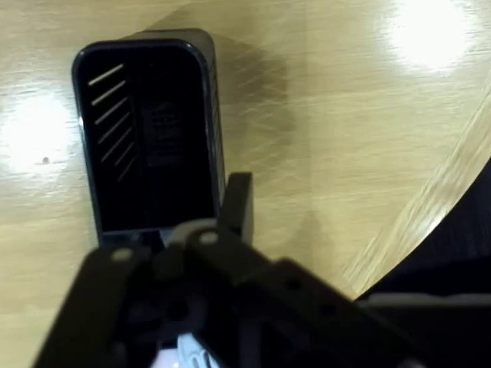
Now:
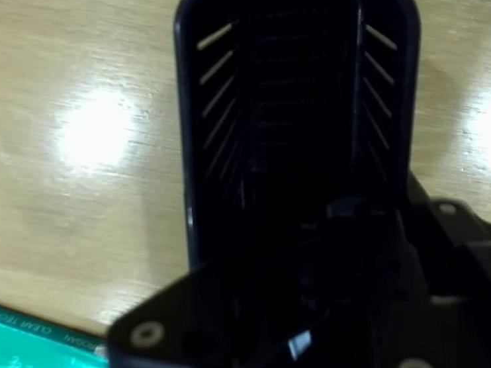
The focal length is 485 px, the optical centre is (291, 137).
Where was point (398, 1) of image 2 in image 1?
moved
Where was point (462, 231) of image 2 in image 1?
on the gripper
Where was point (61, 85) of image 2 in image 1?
out of view
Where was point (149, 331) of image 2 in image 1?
on the gripper
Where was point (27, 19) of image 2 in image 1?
out of view
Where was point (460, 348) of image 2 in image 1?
on the gripper
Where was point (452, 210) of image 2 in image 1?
on the gripper
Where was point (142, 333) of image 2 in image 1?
on the gripper
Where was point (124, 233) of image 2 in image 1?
out of view
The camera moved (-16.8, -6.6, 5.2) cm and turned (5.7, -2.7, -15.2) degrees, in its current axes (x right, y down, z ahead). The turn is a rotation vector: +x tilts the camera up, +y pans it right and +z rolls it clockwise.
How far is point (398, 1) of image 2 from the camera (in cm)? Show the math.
Same point in image 1: it moved, so can't triangulate
Estimated depth ~ 13.0 cm
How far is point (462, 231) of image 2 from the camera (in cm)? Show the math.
Same point in image 1: it moves with the camera, so can't triangulate
Estimated depth ~ 11.7 cm
